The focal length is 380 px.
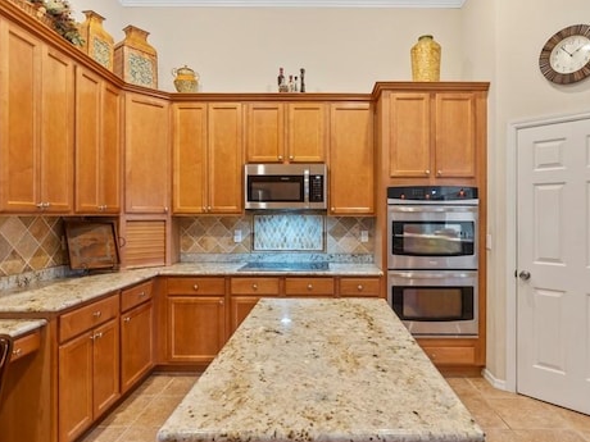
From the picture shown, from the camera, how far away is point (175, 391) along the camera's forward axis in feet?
10.4

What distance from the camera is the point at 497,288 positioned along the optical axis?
3052mm

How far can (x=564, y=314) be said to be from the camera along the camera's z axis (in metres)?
2.68

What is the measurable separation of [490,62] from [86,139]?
3.31 meters

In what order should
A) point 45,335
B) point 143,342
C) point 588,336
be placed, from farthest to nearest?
point 143,342 → point 588,336 → point 45,335

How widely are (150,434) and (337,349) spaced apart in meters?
1.82

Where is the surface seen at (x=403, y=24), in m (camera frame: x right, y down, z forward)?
(1.14, -2.06, 3.77)

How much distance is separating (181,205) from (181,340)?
1.22 m

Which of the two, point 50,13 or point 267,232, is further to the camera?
point 267,232

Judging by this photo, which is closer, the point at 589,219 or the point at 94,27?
the point at 589,219

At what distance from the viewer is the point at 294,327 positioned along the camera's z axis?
66.5 inches

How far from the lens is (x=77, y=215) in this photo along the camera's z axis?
9.66 ft

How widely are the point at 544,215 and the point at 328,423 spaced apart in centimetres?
262

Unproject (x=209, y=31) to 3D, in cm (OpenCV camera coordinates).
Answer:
(-88, -199, 389)

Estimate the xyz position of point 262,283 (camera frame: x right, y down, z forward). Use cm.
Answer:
(-28, 54, 333)

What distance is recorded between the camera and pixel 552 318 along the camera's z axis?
2.75 metres

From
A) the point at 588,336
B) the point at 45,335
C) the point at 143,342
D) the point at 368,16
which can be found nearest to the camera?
the point at 45,335

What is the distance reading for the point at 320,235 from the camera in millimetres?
3883

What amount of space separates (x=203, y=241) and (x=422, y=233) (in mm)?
2180

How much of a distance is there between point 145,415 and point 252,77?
3144 mm

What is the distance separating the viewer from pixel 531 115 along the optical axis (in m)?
2.78

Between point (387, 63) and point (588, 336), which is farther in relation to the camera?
point (387, 63)

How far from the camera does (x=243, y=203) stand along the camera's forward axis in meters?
3.63
